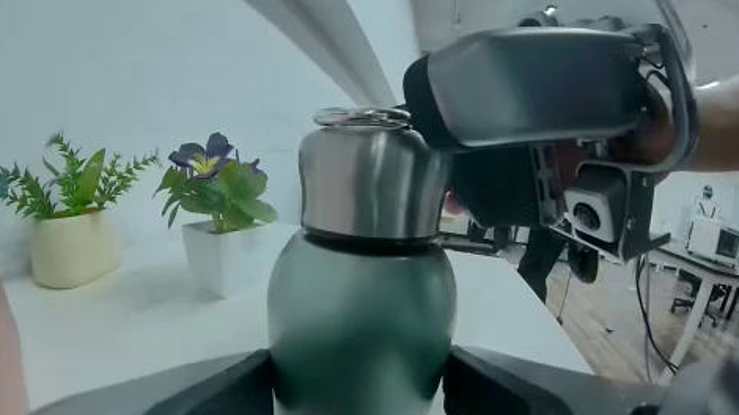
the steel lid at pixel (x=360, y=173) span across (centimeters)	4.2
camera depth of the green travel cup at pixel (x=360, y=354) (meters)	0.059
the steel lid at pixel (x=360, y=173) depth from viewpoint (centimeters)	5.7
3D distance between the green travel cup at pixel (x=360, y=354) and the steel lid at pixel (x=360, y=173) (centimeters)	4.7
